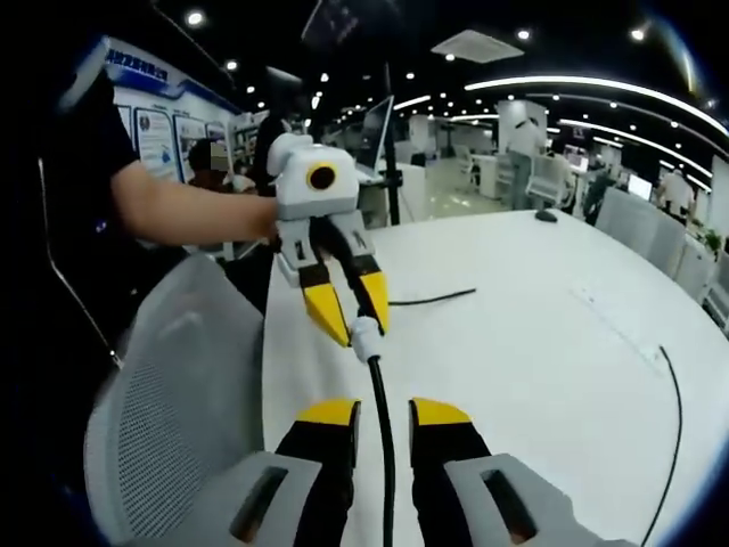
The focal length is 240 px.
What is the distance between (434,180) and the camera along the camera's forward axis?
13.992ft

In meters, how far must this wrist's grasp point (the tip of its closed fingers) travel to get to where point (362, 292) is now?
0.082

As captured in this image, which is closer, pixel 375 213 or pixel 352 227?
pixel 352 227

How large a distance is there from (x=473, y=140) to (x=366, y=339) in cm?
595.0

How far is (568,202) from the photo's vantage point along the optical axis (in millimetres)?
2134

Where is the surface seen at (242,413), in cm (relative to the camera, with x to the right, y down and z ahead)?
(-16.1, 15.9, 23.2)

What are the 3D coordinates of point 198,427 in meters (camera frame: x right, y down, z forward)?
(-0.183, 0.152, 0.168)

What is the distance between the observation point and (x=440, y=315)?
0.367 m

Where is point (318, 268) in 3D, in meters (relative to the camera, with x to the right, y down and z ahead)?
(-0.043, -0.011, 0.185)

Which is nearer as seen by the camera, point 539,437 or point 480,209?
point 539,437

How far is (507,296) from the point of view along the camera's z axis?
38.6cm

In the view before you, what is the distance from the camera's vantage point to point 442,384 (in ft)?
0.861

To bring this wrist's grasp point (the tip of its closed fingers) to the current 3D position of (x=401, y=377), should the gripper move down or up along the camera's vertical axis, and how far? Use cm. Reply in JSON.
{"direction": "down", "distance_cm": 5.4}

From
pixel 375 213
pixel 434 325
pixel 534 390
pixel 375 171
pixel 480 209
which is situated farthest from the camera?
pixel 480 209

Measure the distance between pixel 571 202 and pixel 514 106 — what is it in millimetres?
3234

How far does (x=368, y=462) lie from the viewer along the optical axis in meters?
0.190

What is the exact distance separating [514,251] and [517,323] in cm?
27.8

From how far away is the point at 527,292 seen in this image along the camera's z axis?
391 millimetres

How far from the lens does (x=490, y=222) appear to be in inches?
27.76

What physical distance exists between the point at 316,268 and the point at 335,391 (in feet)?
0.539

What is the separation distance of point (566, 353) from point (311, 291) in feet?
1.160

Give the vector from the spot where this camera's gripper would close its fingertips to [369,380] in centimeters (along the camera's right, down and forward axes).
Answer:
(-0.9, 5.7, 15.3)

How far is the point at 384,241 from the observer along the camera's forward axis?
0.625m

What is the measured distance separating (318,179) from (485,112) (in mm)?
6075

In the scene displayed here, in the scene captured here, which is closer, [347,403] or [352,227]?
[347,403]

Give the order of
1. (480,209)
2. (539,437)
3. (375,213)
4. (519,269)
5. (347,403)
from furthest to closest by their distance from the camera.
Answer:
(480,209)
(375,213)
(519,269)
(539,437)
(347,403)

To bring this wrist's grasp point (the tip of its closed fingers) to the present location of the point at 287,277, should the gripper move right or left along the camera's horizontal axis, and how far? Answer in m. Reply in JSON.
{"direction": "left", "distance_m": 0.074}
